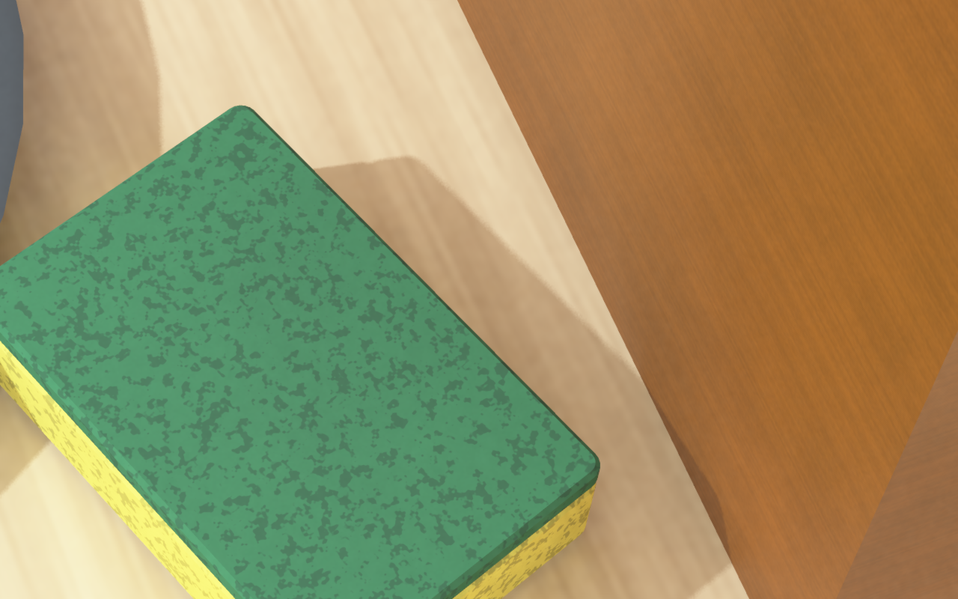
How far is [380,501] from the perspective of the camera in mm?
512

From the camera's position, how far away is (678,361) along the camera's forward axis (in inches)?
21.06

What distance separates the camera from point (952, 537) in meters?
0.489

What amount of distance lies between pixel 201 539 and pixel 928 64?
0.176 m

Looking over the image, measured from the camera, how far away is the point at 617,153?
53.2 centimetres

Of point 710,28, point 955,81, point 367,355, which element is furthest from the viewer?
point 367,355

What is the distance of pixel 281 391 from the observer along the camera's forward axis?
0.521 metres

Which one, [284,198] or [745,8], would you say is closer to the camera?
[745,8]

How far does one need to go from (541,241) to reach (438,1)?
0.062 metres

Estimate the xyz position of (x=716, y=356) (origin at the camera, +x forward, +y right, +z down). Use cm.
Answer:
(51.3, 4.3, 1.0)

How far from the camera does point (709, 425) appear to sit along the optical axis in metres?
0.529

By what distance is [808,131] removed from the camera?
440 millimetres

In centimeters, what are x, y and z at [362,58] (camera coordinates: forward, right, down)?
(59.3, -2.4, -5.0)

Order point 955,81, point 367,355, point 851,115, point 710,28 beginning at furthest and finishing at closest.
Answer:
point 367,355, point 710,28, point 851,115, point 955,81

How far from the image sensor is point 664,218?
0.518m

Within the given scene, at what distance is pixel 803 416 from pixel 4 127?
0.172 metres

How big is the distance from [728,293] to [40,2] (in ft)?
0.582

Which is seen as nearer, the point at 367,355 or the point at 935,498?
the point at 935,498

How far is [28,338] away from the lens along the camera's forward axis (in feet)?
1.715

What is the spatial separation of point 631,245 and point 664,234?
21 mm

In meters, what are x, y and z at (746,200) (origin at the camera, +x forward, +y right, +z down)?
(0.475, 0.045, -0.017)

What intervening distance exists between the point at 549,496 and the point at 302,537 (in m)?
0.045
